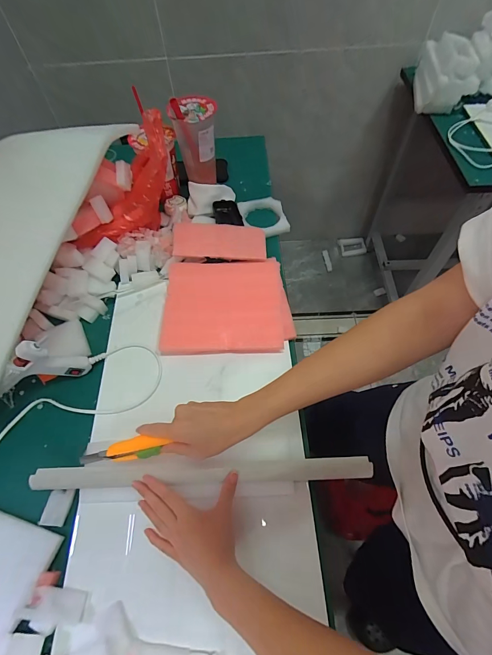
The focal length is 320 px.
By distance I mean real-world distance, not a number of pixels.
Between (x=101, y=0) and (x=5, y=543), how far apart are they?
4.070ft

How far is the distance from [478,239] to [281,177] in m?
1.104

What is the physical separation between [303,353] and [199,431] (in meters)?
1.016

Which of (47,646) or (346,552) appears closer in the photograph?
(47,646)

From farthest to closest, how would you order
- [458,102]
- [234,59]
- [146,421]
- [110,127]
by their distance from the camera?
[234,59]
[458,102]
[110,127]
[146,421]

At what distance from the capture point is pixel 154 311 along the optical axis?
1.845ft

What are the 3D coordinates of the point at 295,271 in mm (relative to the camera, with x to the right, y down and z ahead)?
(238, -271, 1554)

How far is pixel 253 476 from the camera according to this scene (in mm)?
398

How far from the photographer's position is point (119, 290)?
56.8 centimetres

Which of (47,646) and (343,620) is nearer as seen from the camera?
(47,646)

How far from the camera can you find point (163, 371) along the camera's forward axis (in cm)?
50.0

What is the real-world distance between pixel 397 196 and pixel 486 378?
4.417 ft

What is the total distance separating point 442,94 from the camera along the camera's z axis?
0.818m

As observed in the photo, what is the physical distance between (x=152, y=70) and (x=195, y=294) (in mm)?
847

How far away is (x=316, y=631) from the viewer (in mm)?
245

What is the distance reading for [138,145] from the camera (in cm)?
60.4

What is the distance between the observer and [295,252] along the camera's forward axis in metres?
1.582

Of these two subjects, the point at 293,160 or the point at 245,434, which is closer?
the point at 245,434

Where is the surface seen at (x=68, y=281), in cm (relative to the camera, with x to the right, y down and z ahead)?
(-30.8, -7.9, 55.0)

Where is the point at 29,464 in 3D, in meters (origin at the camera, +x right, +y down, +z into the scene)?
(-0.302, 0.192, 0.440)

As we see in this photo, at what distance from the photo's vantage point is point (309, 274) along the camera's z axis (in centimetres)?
154.5

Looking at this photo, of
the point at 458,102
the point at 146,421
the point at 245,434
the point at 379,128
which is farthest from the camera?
the point at 379,128

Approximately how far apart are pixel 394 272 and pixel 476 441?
1.268m
